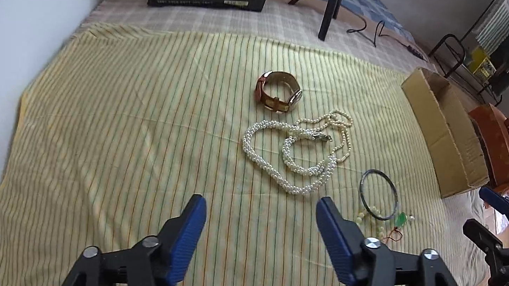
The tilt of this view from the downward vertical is 30 deg.
